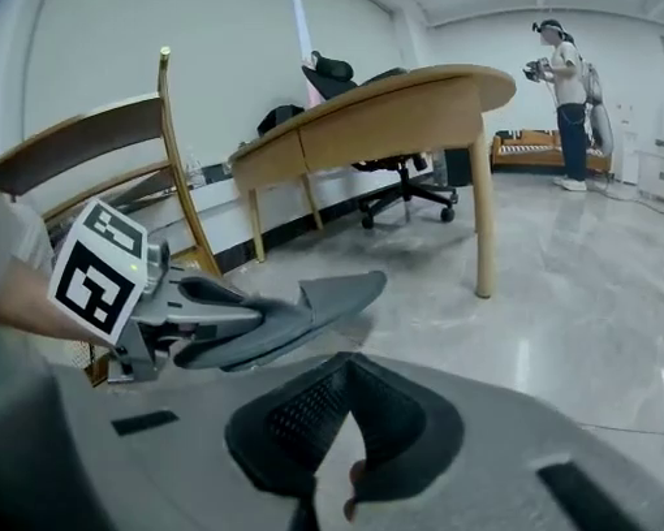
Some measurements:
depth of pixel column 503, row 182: 145 centimeters
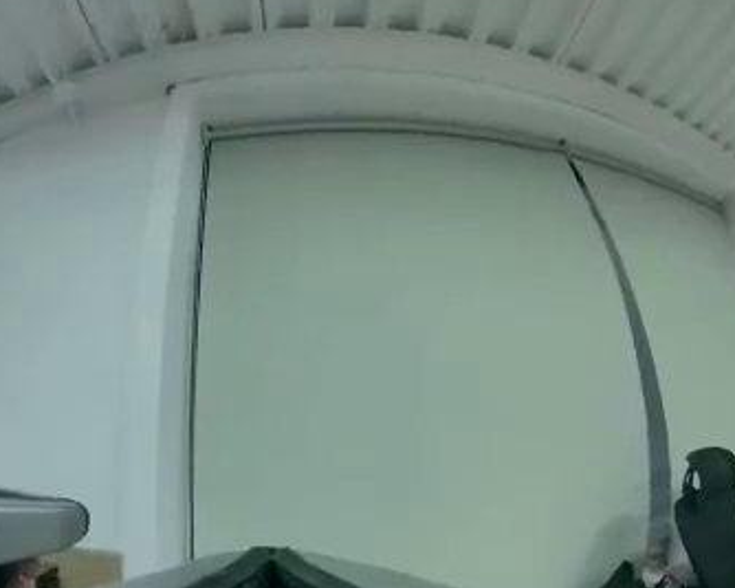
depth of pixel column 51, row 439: 56 centimeters
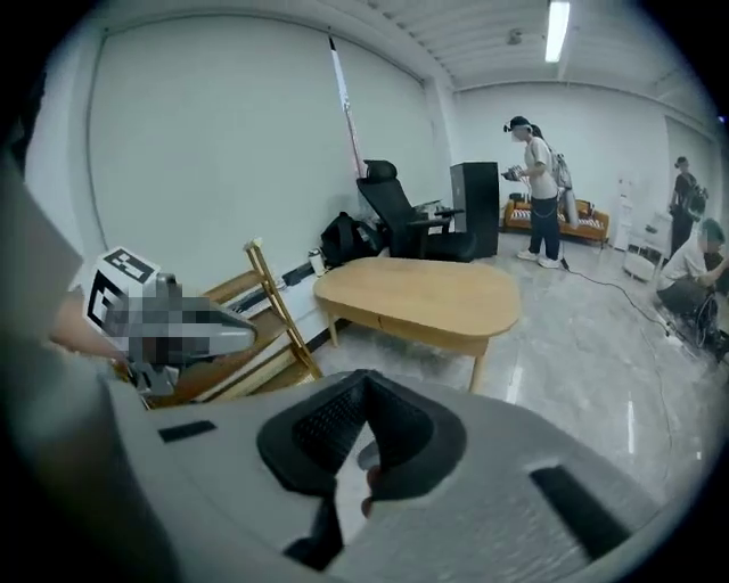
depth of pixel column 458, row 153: 229 centimeters
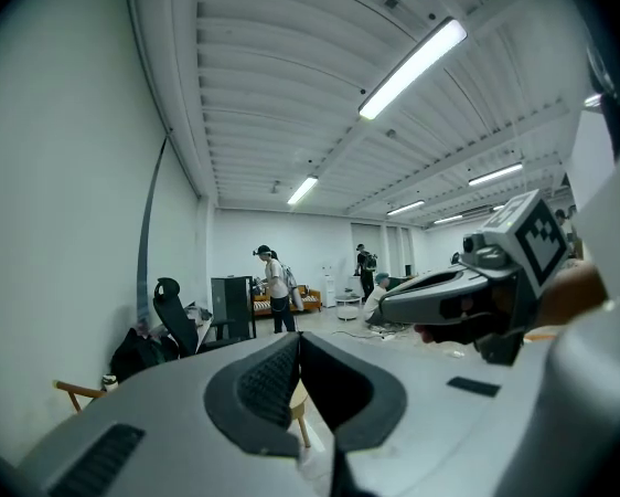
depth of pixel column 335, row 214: 508 centimeters
